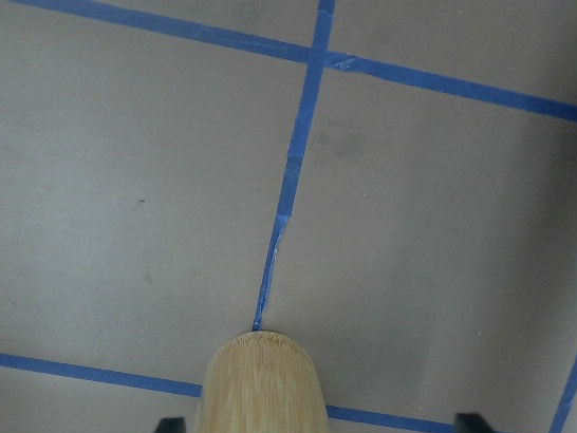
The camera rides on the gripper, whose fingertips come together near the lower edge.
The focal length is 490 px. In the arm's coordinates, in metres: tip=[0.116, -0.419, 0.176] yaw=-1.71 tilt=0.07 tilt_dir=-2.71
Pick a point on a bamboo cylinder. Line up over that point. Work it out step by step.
Bamboo cylinder: pixel (261, 400)
Spot straight below the gripper: (288, 292)
Error right in the image ≈ -0.019 m
Error up in the image ≈ -0.034 m
Image right, in the arm's axes = (cos(yaw), sin(yaw)) = (cos(-1.71), sin(-1.71)) = (-0.139, -0.990)
Image up, in the arm's axes = (-sin(yaw), cos(yaw)) = (0.990, -0.139)
Move = error right · image right + error up · image up = -0.019 · (-0.139, -0.990) + (-0.034) · (0.990, -0.139) = (-0.031, 0.024) m
Goal = tip + move = (0.116, -0.419) + (-0.031, 0.024) = (0.085, -0.395) m
Length of the move = √((-0.031)² + 0.024²) = 0.039 m
Lined up to begin with (within 0.02 m)? 0.039 ≥ 0.02, so no
